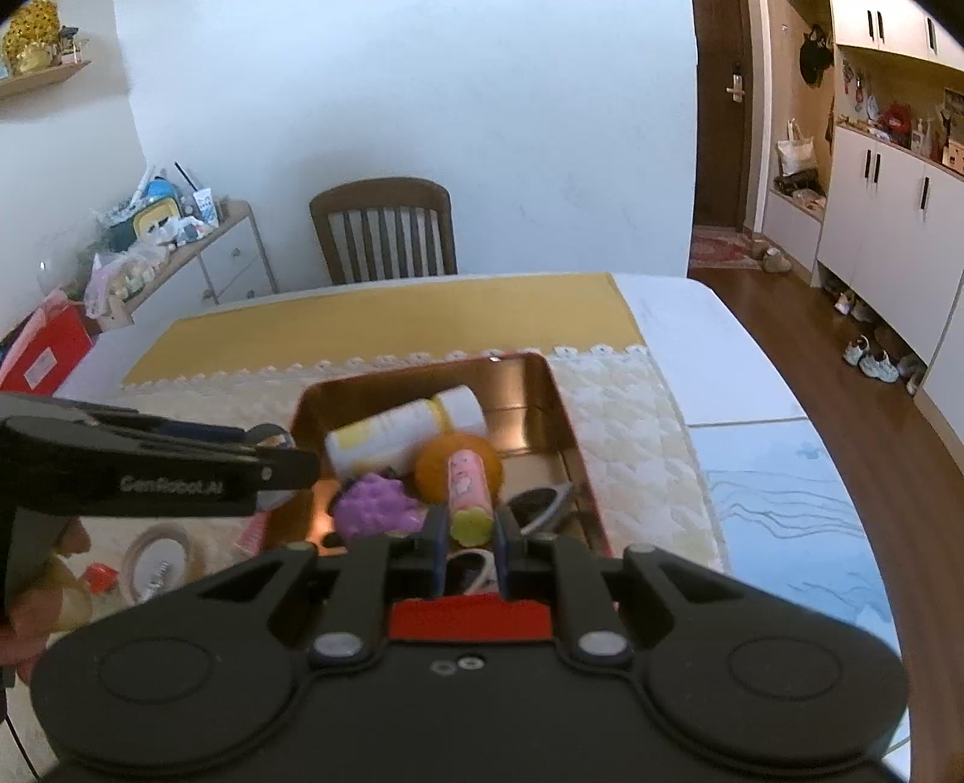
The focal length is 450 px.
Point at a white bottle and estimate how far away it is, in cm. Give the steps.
Pixel: (390, 438)
Endpoints: (332, 466), (482, 410)
Size in pixels = sqrt((482 - 332)^2 + (466 - 410)^2) = 160 px
Physical size: about 10.6 cm
Depth = focal length * physical size / size in pixels = 450 * 10.6 / 160 = 29.8 cm
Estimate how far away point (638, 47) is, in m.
0.79
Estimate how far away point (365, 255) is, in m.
1.21
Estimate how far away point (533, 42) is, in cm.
81.5
